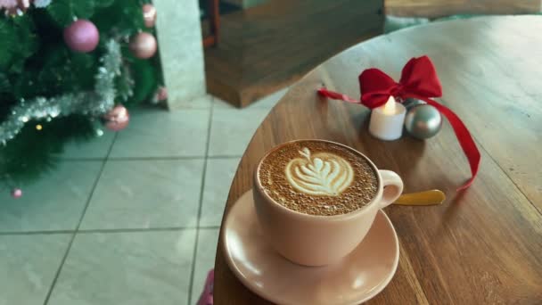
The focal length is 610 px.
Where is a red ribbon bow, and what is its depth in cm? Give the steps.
Location: (413, 88)
Edge pixels: (365, 70), (479, 152)
Size in the image = sqrt((479 - 365)^2 + (152 - 70)^2) = 140 px
Real size ≈ 15.8 cm
Distance from the camera = focal length * real size / size in the image = 610 * 15.8 / 140 = 68.8 cm
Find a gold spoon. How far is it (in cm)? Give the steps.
Location: (422, 198)
Edge pixels: (393, 202), (445, 196)
Size in the image = sqrt((445 - 393)^2 + (202 - 196)^2) = 52 px
Real size ≈ 5.0 cm
Distance from the camera = focal length * real size / size in the image = 610 * 5.0 / 52 = 58.7 cm
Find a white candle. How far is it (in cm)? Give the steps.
Location: (388, 120)
Edge pixels: (379, 138), (397, 103)
Size in the image = sqrt((397 - 379)^2 + (138 - 103)^2) = 39 px
Real size ≈ 4.4 cm
Distance from the camera = focal length * real size / size in the image = 610 * 4.4 / 39 = 68.8 cm
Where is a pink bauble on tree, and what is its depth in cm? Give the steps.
Location: (82, 36)
Edge pixels: (64, 33), (99, 38)
Size in the image = sqrt((99 - 64)^2 + (38 - 33)^2) = 35 px
Real size ≈ 6.2 cm
Distance from the camera = focal length * real size / size in the image = 610 * 6.2 / 35 = 108.1 cm
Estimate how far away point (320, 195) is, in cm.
51.1
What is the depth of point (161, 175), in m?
1.320
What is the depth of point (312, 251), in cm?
50.2
